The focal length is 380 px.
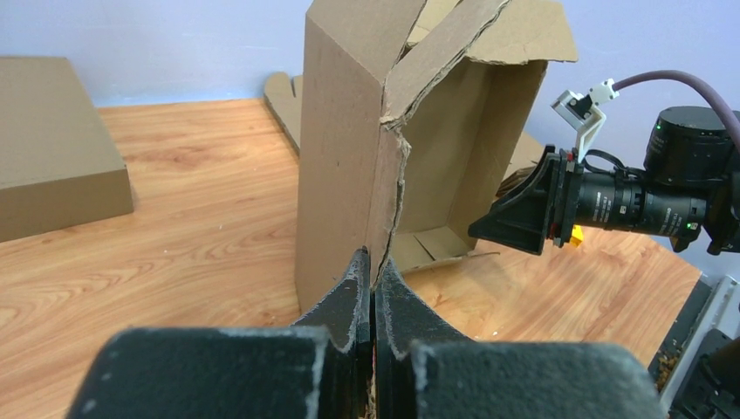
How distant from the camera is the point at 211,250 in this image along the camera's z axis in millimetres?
401

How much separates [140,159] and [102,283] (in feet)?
0.659

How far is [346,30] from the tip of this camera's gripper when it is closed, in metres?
0.103

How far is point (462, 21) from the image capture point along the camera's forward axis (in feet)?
0.377

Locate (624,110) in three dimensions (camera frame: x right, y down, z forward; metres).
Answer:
(0.489, -0.203, 0.737)

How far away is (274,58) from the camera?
2.224 ft

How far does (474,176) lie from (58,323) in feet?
1.384

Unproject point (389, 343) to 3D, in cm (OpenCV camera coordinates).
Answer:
(0.2, 2.3, 6.5)

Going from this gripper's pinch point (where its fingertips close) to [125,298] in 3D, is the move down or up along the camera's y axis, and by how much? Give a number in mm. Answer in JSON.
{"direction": "down", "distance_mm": 59}

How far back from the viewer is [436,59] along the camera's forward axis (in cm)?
11.2

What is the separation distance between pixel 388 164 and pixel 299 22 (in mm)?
657

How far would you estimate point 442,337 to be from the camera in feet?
0.231

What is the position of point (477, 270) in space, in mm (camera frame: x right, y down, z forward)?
(133, 75, 497)

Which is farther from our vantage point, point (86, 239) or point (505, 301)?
point (505, 301)

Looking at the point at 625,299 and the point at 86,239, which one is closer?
the point at 86,239

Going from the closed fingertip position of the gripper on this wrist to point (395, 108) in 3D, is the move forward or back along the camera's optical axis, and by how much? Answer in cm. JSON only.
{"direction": "back", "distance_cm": 4.0}

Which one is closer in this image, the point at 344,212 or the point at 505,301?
the point at 344,212

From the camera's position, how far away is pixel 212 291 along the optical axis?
1.194 ft

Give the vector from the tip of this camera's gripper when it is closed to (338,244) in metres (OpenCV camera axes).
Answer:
(-0.019, -0.001, 0.045)

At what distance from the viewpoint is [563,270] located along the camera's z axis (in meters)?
0.546

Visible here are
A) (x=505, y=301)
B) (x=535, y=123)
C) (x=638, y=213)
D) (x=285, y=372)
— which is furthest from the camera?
(x=535, y=123)

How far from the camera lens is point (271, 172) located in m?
0.534

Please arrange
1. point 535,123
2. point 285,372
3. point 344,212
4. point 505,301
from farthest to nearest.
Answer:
point 535,123 → point 505,301 → point 344,212 → point 285,372

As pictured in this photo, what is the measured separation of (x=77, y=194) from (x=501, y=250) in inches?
19.95

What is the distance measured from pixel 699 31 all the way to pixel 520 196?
55.4 cm

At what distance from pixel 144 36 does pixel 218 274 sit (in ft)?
1.284

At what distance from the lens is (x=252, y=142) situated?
0.577 m
